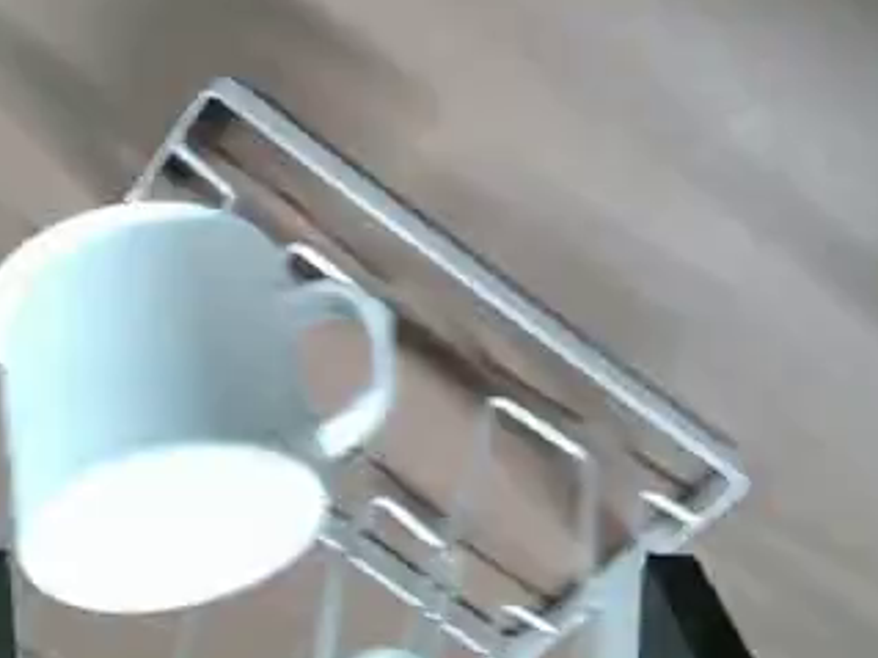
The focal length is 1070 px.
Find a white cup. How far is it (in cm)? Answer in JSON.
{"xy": [166, 408], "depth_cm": 21.3}
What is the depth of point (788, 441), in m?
0.370
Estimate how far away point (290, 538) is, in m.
0.226
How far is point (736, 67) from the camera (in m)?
0.316
